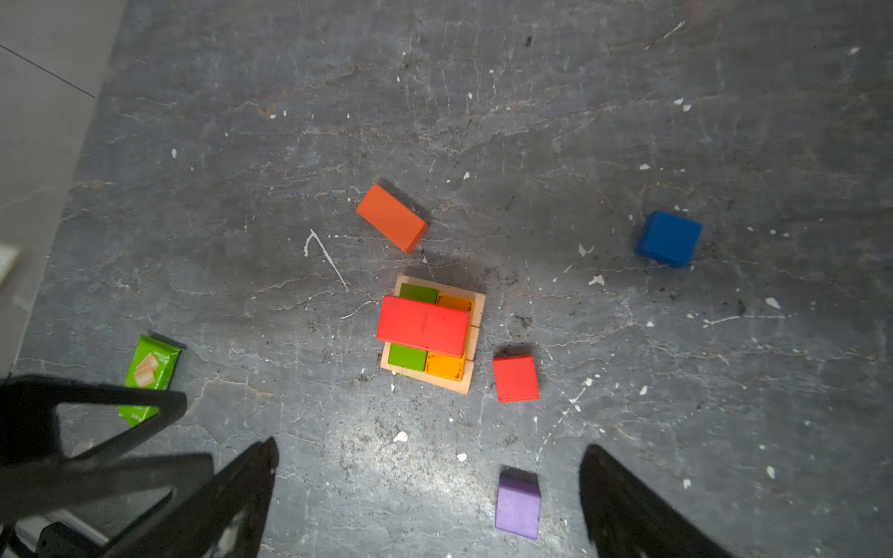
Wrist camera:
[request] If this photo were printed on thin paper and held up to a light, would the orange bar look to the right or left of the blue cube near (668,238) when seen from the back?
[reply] right
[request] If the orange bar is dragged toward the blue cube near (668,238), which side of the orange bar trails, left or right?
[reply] left
